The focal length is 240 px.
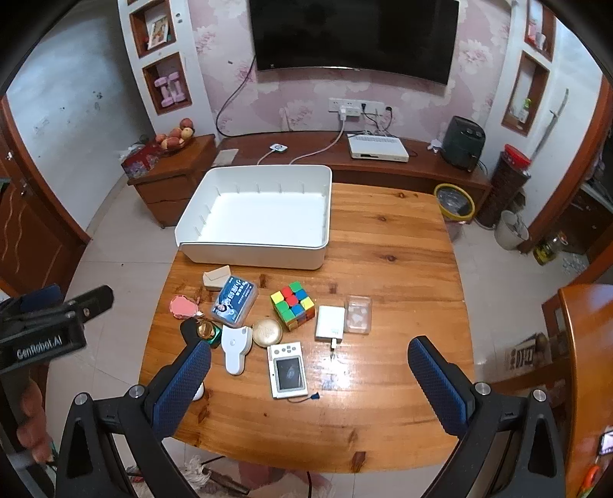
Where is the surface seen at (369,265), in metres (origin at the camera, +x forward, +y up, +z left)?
(0.452, 0.009, -0.115)

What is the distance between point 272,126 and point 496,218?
62.78 inches

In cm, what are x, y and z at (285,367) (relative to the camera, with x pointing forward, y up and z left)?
(33.6, -14.8, 3.8)

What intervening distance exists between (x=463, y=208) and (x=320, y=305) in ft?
3.67

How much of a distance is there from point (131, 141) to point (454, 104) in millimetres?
2875

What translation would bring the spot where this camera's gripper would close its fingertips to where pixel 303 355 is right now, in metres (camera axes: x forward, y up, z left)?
(0.239, -0.103, 0.013)

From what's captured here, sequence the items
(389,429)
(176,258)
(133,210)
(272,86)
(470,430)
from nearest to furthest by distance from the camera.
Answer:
(470,430)
(389,429)
(176,258)
(272,86)
(133,210)

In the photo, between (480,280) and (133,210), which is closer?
(480,280)

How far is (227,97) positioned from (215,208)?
1036 mm

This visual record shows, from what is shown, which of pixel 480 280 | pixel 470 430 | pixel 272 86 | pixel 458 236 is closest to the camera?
pixel 470 430

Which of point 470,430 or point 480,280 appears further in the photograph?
point 480,280

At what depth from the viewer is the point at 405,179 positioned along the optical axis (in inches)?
43.73

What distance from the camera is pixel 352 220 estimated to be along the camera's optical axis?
0.51m

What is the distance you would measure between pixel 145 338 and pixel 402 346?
122.6 cm

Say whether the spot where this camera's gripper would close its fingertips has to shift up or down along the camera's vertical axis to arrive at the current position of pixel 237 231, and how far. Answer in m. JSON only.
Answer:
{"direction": "up", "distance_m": 0.122}

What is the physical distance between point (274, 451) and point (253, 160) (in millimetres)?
1226

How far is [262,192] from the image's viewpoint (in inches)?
22.15

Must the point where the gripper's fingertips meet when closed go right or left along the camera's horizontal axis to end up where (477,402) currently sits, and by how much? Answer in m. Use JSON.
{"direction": "right", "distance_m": 0.059}

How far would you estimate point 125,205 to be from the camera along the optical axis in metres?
1.57

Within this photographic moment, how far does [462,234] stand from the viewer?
1.27 metres

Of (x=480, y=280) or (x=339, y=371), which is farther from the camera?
(x=480, y=280)

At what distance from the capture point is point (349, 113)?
1127 millimetres

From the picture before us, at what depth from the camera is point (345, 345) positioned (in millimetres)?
374

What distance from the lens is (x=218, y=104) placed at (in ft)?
3.57

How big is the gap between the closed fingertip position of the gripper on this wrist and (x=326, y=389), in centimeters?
25.9

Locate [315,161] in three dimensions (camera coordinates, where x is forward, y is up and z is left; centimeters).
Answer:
(109.3, 54.0, -2.3)

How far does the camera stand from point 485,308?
1016 mm
